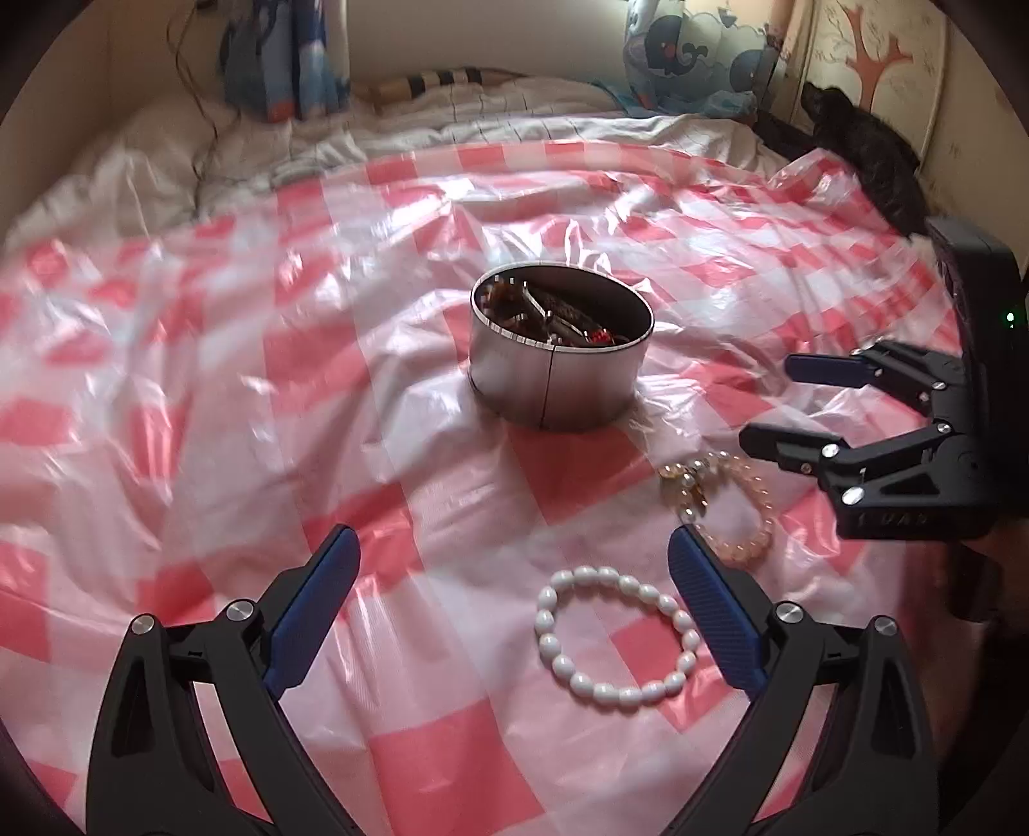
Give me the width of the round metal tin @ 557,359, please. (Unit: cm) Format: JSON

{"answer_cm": 8.4}

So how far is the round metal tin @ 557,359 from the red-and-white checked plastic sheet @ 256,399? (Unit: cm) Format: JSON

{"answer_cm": 15.2}

